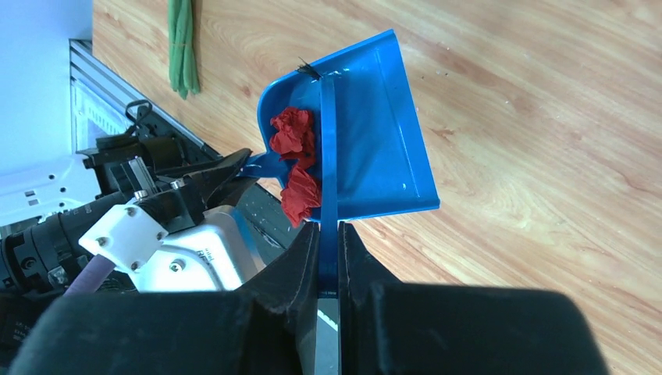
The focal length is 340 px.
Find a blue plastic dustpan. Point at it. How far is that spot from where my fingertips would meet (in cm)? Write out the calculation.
Where the fingertips would meet: at (314, 226), depth ≈ 14.9 cm
Blue plastic dustpan: at (382, 173), depth ≈ 24.4 cm
Ahead = object depth − fingertip depth = 24.4 − 14.9 = 9.5 cm
Right of the fingertips ≈ 4.6 cm
Down from the fingertips ≈ -2.7 cm
Total distance = √(ahead² + right² + down²) = √(9.5² + 4.6² + (-2.7)²) = 10.9 cm
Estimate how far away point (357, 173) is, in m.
0.248
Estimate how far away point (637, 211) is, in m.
0.284
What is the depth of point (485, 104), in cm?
31.5
